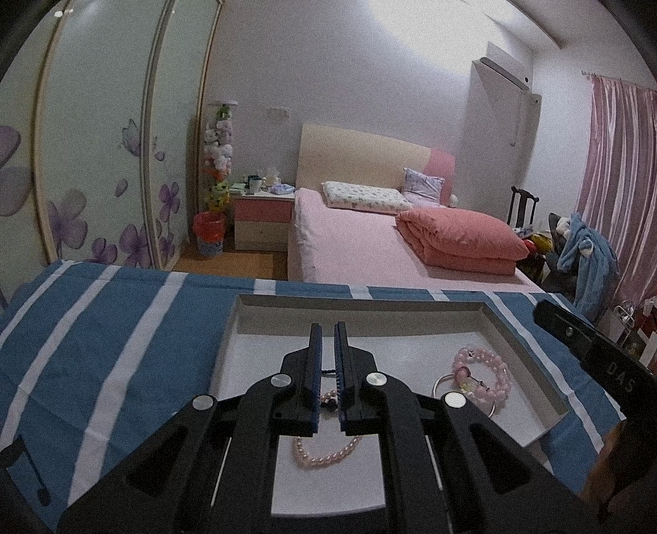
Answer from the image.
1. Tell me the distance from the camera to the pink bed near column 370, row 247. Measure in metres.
around 1.3 meters
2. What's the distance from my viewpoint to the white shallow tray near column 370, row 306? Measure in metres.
around 0.3 meters
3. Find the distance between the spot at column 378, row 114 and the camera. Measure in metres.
around 1.9 meters
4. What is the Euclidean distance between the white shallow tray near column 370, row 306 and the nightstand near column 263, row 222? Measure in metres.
around 1.7 meters
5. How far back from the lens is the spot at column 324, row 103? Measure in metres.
around 1.8 meters
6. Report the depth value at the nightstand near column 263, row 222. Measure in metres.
around 1.8 meters
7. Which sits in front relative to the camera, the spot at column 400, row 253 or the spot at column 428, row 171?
the spot at column 400, row 253
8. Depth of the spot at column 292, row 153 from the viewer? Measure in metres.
around 1.9 meters
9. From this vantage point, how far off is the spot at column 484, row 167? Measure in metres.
around 2.2 meters
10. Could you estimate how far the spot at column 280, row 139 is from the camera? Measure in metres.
around 1.9 meters
